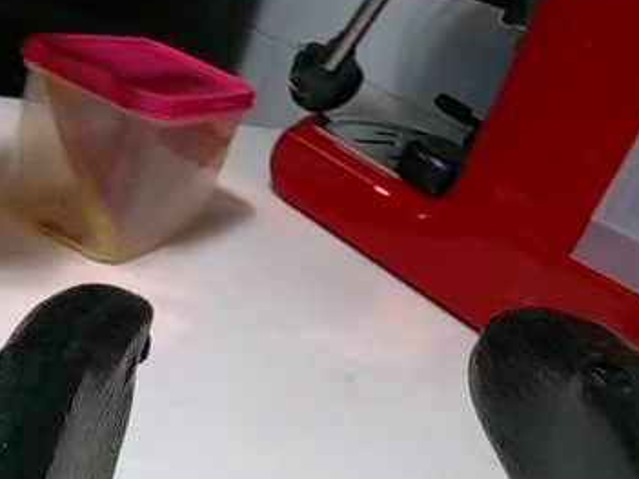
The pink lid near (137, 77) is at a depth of 26.8 centimeters.
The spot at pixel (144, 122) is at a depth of 24.7 centimeters.
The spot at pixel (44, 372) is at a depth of 6.9 centimeters.
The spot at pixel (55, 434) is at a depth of 6.3 centimeters.
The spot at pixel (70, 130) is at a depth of 25.6 centimeters.
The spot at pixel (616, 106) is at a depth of 31.5 centimeters.
